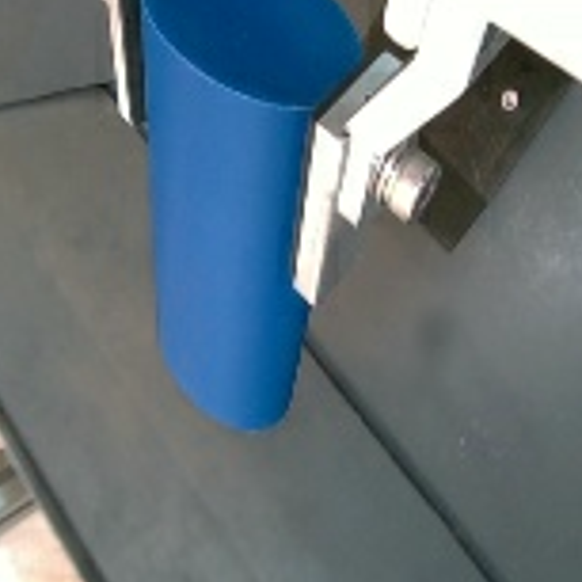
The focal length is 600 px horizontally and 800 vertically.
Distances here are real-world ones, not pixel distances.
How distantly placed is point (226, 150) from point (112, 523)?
355 millimetres

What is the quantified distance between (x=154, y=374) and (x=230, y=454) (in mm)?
75

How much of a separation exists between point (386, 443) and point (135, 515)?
0.194 metres

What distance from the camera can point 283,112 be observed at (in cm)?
10.9

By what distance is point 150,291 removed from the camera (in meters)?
0.474

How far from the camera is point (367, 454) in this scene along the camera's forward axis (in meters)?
0.455

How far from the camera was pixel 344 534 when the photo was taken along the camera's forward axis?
0.436 metres

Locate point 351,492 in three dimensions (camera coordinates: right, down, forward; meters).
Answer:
(0.043, 0.111, 0.445)

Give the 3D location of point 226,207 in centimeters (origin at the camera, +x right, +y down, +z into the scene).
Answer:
(-1.4, -1.3, 12.5)

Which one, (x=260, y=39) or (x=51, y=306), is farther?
(x=51, y=306)

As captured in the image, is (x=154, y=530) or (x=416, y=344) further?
(x=416, y=344)

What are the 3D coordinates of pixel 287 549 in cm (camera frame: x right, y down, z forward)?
(-0.4, 13.9, 42.8)

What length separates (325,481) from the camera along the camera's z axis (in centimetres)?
44.5

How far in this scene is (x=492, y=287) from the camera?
16.70 inches

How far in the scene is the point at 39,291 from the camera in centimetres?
46.3

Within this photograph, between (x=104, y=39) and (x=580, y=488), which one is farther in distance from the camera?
(x=104, y=39)

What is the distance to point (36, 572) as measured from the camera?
0.477 meters

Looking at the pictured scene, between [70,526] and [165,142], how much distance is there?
0.359 metres

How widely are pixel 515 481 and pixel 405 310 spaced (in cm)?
11.4

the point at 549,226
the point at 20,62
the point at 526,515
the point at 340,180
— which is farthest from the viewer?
the point at 20,62

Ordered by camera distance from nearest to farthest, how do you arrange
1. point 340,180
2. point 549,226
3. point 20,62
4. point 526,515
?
point 340,180, point 549,226, point 526,515, point 20,62

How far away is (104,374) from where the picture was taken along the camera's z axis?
17.66 inches

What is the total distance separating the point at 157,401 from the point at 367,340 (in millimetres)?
163
